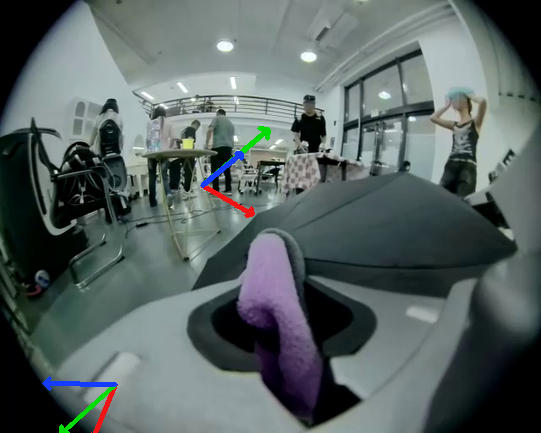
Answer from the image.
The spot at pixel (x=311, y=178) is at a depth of 1.19 meters.
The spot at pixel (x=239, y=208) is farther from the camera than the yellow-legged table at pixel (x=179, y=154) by 1.05 meters.
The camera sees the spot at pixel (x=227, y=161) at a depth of 2.21 meters.
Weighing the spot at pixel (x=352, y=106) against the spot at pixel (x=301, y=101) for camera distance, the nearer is the spot at pixel (x=352, y=106).
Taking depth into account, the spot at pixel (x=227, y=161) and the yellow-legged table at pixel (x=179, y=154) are 1.77 meters apart.
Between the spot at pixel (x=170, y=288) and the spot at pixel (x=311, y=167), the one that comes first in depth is the spot at pixel (x=170, y=288).
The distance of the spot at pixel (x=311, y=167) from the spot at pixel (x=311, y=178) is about 0.11 meters.
